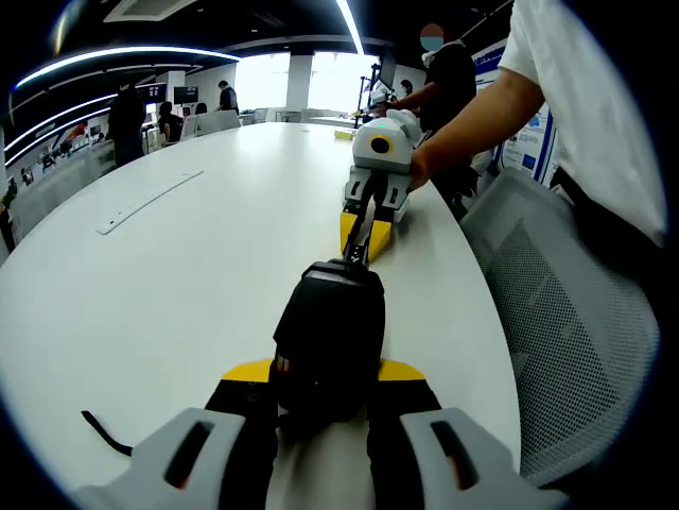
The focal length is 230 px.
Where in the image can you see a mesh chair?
[573, 318]

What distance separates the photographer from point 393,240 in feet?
0.956

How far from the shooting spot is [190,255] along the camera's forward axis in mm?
219

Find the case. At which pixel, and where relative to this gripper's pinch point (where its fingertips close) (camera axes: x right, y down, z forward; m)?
(331, 332), offset (-0.004, -0.030, -0.031)

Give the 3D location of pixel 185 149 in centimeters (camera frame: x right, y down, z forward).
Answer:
(-61.8, -46.2, 70.4)

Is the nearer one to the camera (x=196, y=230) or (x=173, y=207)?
(x=196, y=230)

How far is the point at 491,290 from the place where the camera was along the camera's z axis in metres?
0.254

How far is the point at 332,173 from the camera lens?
0.493m

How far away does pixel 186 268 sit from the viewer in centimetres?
20.3

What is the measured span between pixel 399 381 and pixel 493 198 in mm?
370

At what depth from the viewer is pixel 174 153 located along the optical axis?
642 millimetres

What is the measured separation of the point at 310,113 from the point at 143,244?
5.565 meters

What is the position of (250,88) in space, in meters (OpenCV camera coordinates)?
(-2.170, -4.545, 4.380)

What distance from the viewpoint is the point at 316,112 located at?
452.0cm

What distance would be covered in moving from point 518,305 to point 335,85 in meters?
5.858

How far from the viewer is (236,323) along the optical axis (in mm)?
165

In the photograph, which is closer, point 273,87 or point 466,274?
point 466,274

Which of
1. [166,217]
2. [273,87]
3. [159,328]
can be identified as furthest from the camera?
[273,87]

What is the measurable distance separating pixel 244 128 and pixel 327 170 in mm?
1162
